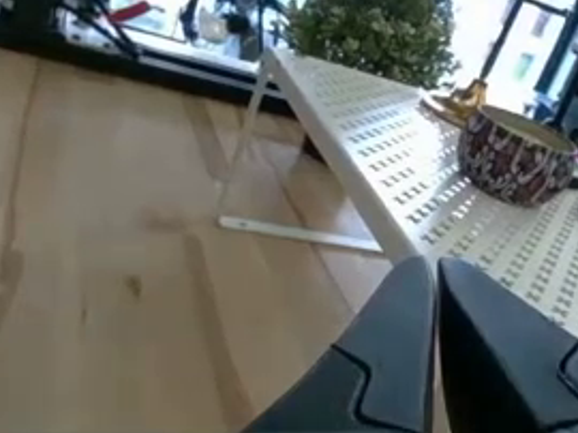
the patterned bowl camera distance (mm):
345
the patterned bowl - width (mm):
60
